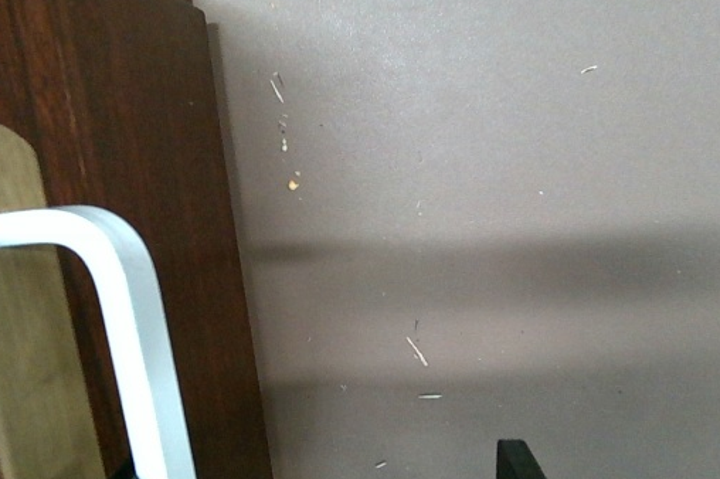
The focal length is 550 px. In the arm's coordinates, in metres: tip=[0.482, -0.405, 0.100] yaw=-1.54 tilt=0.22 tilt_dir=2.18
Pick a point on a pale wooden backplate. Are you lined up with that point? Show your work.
Pale wooden backplate: pixel (4, 354)
Going straight down, the gripper lands at: (389, 327)
Error right in the picture ≈ -0.066 m
Error up in the picture ≈ 0.046 m (measured in the arm's xy plane; from this camera angle, the point appears below the landing spot)
Picture right, in the arm's axes = (cos(yaw), sin(yaw)) = (cos(-1.54), sin(-1.54)) = (0.031, -1.000)
Picture up, in the arm's axes = (-sin(yaw), cos(yaw)) = (1.000, 0.031)
Move = error right · picture right + error up · picture up = -0.066 · (0.031, -1.000) + 0.046 · (1.000, 0.031) = (0.044, 0.067) m
New position = tip + move = (0.482, -0.405) + (0.044, 0.067) = (0.526, -0.338) m
Length of the move = √(0.044² + 0.067²) = 0.080 m
Lined up (within 0.02 m)? 0.080 ≥ 0.02, so no
